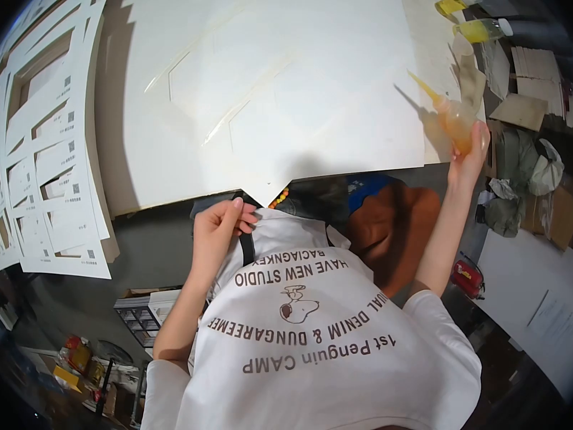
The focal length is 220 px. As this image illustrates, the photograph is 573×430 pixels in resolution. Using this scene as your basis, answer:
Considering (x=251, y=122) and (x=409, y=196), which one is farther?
(x=409, y=196)

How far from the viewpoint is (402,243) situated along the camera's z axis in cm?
62.6

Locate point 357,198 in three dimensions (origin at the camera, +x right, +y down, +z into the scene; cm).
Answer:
(28.7, -6.9, 86.2)

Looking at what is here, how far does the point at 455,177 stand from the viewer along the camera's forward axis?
28.2cm

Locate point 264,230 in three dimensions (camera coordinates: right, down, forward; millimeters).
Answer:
(-36, 26, 354)

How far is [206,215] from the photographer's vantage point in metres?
0.285

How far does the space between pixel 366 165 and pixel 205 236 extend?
0.850ft

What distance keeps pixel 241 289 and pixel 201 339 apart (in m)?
0.080

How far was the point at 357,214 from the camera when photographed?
0.729m

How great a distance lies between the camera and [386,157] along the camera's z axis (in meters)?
0.323

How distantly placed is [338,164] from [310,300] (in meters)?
0.191

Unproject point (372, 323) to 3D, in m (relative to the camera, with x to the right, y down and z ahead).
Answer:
(0.089, 0.113, 0.196)

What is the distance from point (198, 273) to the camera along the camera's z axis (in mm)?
281

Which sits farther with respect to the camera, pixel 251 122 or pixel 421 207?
pixel 421 207

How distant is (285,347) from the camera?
184 millimetres

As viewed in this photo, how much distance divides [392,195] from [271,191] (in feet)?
1.874

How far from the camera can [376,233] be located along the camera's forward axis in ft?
2.165

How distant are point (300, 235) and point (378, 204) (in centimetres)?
47.5

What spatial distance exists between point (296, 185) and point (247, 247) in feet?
0.500

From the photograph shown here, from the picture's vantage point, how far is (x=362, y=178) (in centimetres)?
93.3
